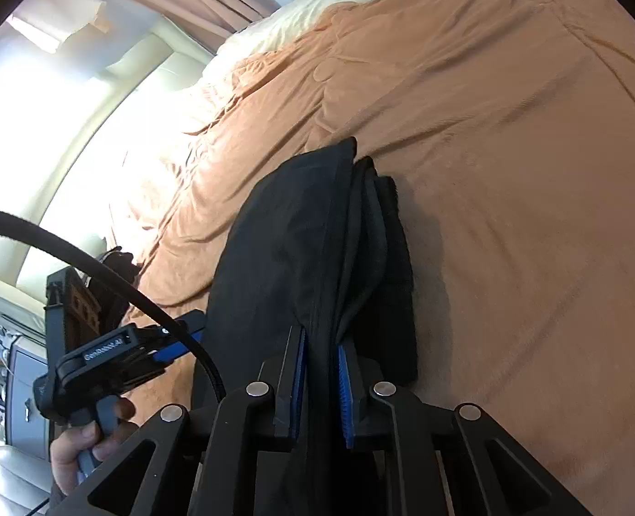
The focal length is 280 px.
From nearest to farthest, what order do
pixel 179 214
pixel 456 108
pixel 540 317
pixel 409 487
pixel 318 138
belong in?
pixel 409 487 → pixel 540 317 → pixel 456 108 → pixel 318 138 → pixel 179 214

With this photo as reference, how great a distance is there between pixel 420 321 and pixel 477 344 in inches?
1.41

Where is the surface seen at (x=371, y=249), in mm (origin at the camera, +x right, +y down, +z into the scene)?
(25, -4, 132)

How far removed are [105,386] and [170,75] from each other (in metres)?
1.554

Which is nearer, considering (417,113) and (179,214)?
(417,113)

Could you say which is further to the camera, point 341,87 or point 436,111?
point 341,87

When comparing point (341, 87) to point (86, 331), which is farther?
point (341, 87)

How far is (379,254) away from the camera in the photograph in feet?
0.436

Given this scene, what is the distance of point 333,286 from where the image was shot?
115 mm

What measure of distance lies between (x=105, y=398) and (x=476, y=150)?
0.310 m

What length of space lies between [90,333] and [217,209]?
290 millimetres

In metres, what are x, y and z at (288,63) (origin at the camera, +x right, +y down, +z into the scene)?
(-0.065, -0.432, 0.539)

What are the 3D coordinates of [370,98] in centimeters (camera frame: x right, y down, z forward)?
(5.8, -17.7, 28.4)

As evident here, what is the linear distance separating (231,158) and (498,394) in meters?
0.499

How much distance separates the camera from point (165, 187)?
663mm

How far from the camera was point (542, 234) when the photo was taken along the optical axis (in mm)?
131

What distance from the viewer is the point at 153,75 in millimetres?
1068

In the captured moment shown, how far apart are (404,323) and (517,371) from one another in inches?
2.64

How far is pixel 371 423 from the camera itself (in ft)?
0.219

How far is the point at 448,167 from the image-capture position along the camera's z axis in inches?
7.29

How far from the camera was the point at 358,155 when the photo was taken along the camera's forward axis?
0.247 m

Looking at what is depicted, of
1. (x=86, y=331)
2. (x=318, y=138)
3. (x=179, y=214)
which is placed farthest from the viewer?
(x=179, y=214)

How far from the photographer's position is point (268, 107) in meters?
0.477
